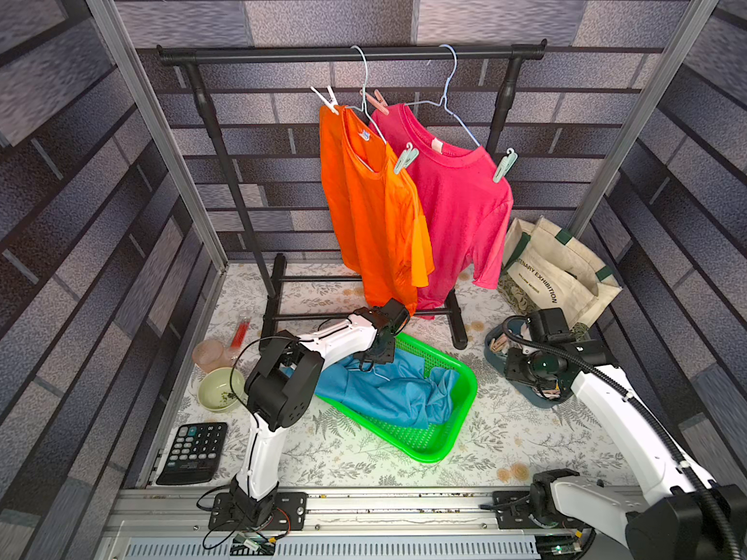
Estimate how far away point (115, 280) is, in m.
0.756
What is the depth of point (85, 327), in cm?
67.8
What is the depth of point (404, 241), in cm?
73.4
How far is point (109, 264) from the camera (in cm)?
73.9
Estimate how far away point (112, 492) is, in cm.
75.6
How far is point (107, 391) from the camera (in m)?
0.737
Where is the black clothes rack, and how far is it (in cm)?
(453, 297), 111.3 cm
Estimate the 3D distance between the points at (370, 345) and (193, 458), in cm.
50.5
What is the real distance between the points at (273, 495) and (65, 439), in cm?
38.9
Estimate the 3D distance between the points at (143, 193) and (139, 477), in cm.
69.2
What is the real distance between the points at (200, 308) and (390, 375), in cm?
67.5
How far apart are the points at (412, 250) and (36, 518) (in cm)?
79.1
